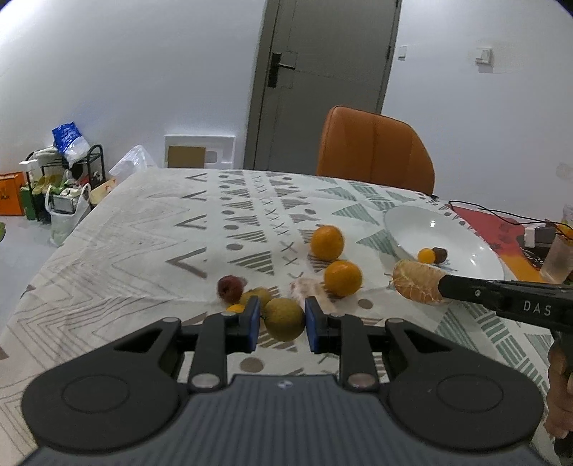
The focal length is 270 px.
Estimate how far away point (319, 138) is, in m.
1.665
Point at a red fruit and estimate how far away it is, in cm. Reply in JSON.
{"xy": [229, 287], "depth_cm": 22.7}
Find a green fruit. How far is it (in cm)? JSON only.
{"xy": [283, 313], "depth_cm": 13.2}
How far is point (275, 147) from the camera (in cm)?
165.6
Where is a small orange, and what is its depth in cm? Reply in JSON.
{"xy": [343, 275], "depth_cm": 25.1}
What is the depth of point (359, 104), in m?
1.573
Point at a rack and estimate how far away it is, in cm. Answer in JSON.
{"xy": [96, 151], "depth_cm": 137.4}
